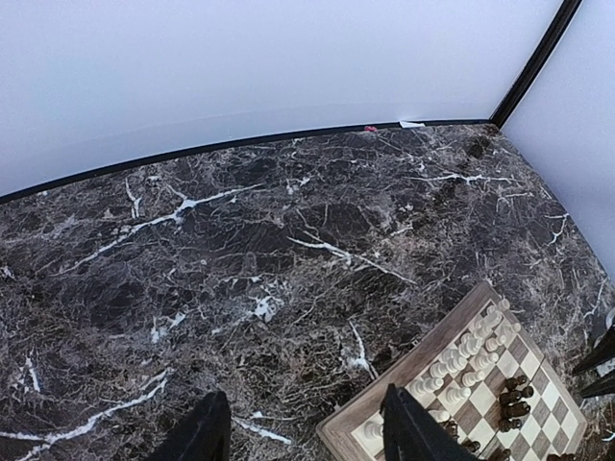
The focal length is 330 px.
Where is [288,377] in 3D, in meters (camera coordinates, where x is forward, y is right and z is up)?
(0.304, -0.011, -0.144)

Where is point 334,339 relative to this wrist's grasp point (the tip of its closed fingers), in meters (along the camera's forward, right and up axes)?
(0.244, 0.035, -0.060)

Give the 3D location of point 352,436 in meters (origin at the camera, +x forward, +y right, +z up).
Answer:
(0.258, 0.048, -0.186)

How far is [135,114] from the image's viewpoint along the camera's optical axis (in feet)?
1.25

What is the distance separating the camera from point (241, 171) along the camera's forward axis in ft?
1.45

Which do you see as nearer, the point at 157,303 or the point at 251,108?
the point at 157,303

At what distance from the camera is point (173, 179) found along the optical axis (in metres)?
0.41

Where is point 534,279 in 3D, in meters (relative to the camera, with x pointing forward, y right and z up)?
(0.444, 0.386, -0.079)

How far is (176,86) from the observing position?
379 millimetres

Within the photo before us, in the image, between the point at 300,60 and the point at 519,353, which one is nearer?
the point at 519,353

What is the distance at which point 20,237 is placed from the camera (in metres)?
0.32

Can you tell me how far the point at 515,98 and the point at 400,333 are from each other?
721 mm

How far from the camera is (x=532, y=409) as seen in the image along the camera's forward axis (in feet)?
0.96

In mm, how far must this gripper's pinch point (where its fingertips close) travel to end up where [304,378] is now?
234

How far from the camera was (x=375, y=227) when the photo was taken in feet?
1.42

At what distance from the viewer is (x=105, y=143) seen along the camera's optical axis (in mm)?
393

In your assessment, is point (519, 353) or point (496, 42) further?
point (496, 42)

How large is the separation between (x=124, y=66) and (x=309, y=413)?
434 mm

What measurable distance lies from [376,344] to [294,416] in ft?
0.39

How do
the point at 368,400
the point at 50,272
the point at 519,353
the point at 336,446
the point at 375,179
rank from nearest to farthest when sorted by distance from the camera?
1. the point at 336,446
2. the point at 368,400
3. the point at 50,272
4. the point at 519,353
5. the point at 375,179

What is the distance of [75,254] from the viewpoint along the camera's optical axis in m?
0.33

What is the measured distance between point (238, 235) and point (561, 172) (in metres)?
0.78

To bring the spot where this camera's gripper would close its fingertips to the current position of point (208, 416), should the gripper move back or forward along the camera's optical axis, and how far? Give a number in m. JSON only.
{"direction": "back", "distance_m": 0.018}

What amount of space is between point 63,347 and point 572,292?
758 millimetres

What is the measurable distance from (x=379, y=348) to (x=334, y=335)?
0.05 metres

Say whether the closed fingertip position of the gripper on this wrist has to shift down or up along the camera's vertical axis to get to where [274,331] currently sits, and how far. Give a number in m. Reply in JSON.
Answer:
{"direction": "down", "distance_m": 0.049}

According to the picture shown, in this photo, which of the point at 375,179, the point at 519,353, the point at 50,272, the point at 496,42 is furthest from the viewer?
the point at 496,42
